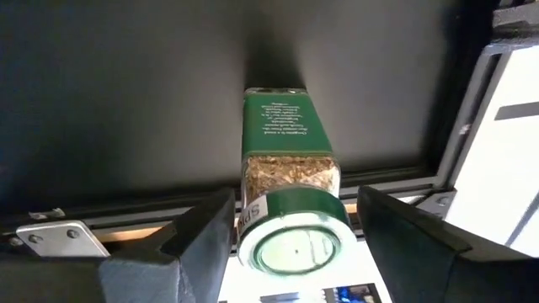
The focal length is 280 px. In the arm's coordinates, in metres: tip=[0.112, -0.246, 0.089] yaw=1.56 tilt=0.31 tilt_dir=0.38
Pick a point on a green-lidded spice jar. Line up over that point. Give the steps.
Green-lidded spice jar: at (286, 144)
Spot straight below the gripper: (299, 199)
Error right in the image: about -0.003 m
Error up in the image: about 0.011 m
Image right, in the arm's axes = (cos(yaw), sin(yaw)) = (cos(1.56), sin(1.56)) = (0.011, 1.000)
Image up, in the arm's axes = (-sin(yaw), cos(yaw)) = (-1.000, 0.011)
Move = error right * image right + error up * image up = -0.003 * (0.011, 1.000) + 0.011 * (-1.000, 0.011) = (-0.011, -0.003) m
Target = tip + move = (0.112, -0.246) + (-0.011, -0.003) = (0.101, -0.249) m
Distance to move = sqrt((-0.011)^2 + (-0.003)^2) = 0.011 m
Lined up already (within 0.02 m)? 0.011 < 0.02, so yes
